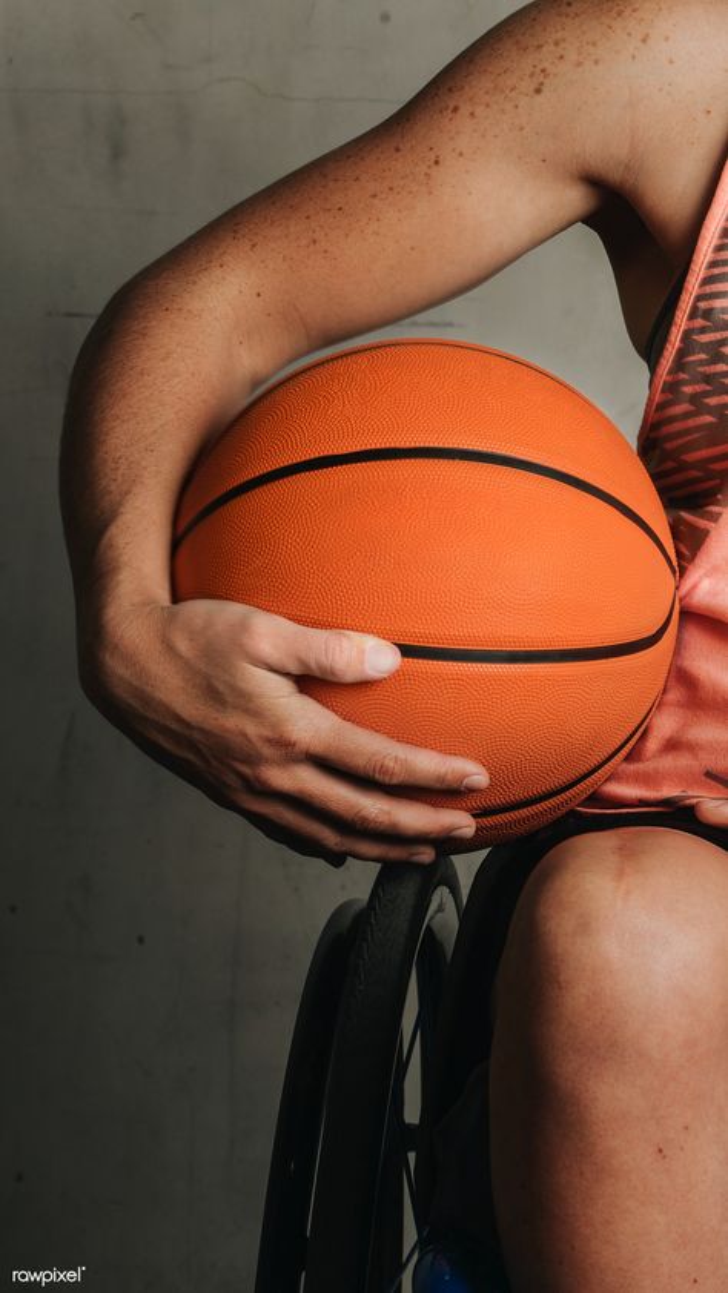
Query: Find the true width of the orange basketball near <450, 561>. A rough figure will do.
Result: 24cm
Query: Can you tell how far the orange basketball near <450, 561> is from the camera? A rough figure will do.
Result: 86cm
